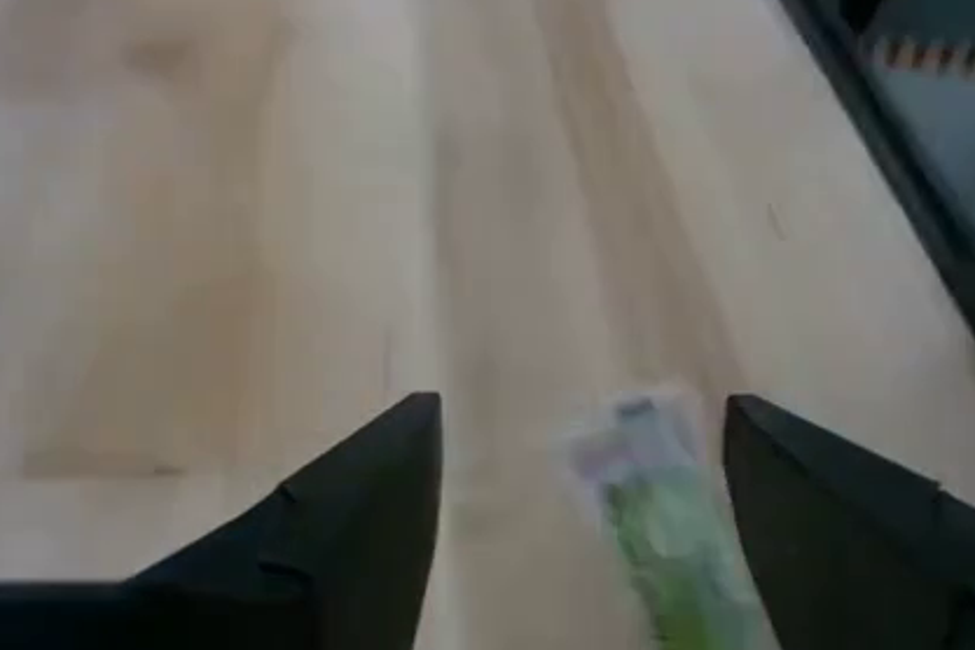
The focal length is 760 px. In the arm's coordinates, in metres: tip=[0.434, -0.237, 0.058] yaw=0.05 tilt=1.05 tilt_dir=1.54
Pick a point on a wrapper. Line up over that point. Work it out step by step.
Wrapper: at (662, 534)
Going straight down, the gripper lands at: (532, 568)
Error right in the picture ≈ 0.027 m
Error up in the picture ≈ 0.007 m
Picture right, in the arm's axes = (cos(yaw), sin(yaw)) = (cos(0.05), sin(0.05)) = (0.999, 0.050)
Picture up, in the arm's axes = (-sin(yaw), cos(yaw)) = (-0.050, 0.999)
Move = error right × picture right + error up × picture up = 0.027 × (0.999, 0.050) + 0.007 × (-0.050, 0.999) = (0.027, 0.008) m
New position = tip + move = (0.434, -0.237) + (0.027, 0.008) = (0.461, -0.229) m
Distance to move = √(0.027² + 0.008²) = 0.028 m
Lined up already (within 0.02 m)? 0.028 ≥ 0.02, so no
